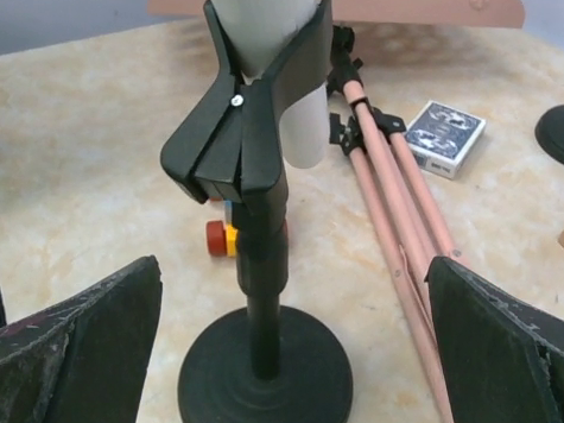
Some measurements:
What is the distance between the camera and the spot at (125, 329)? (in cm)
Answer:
11.9cm
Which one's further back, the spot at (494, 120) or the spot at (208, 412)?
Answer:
the spot at (494, 120)
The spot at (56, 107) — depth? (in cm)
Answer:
55.4cm
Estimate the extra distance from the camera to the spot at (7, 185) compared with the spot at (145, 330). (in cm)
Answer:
33.2cm
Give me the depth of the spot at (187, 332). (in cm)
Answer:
36.0cm
